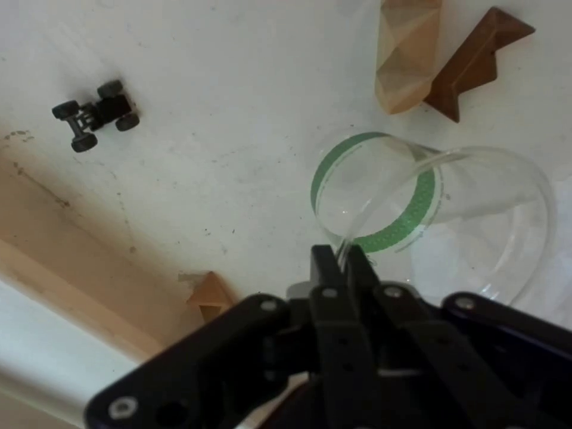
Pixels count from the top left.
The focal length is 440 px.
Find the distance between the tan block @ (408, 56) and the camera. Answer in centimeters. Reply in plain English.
The tan block @ (408, 56) has a depth from the camera of 24.2 cm.

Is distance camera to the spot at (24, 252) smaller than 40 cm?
yes

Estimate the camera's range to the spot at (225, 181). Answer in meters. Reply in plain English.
In camera coordinates, the spot at (225, 181) has a depth of 0.275 m.

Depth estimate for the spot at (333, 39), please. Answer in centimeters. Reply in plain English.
Measured from the camera, the spot at (333, 39) is 25.1 cm away.

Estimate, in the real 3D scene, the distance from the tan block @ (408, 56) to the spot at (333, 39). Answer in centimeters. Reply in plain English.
The distance of the tan block @ (408, 56) from the spot at (333, 39) is about 4.3 cm.

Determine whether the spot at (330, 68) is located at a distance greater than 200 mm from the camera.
yes

